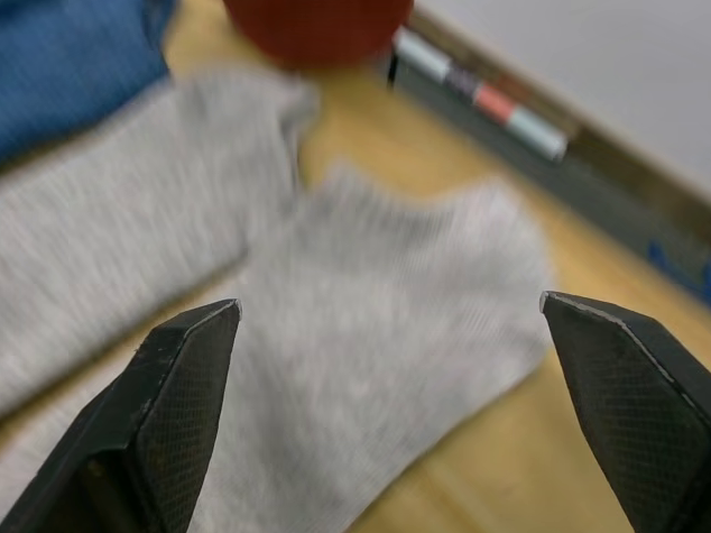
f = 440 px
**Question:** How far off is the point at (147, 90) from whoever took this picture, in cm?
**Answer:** 18.8cm

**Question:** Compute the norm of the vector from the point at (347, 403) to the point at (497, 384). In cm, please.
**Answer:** 5.0cm

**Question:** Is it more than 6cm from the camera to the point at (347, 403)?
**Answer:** yep

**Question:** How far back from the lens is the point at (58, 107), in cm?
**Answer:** 17.4cm

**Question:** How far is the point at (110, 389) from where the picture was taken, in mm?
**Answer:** 66mm

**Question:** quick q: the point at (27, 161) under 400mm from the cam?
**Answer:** yep

